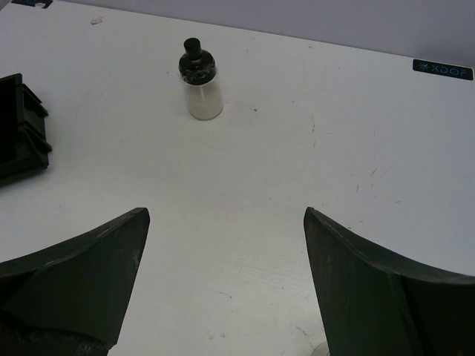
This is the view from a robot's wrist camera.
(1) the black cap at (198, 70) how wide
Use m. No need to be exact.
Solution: My estimate is 0.05 m.
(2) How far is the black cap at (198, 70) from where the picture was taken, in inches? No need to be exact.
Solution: I'd say 18 in.
